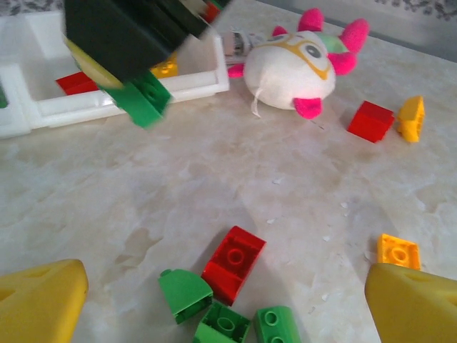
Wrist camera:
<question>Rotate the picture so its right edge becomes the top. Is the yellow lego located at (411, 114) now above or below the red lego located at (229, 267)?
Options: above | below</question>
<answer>above</answer>
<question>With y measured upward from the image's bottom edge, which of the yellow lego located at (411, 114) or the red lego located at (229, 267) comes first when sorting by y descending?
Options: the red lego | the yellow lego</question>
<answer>the yellow lego</answer>
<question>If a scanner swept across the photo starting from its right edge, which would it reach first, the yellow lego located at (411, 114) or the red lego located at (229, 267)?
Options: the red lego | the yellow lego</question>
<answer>the yellow lego</answer>
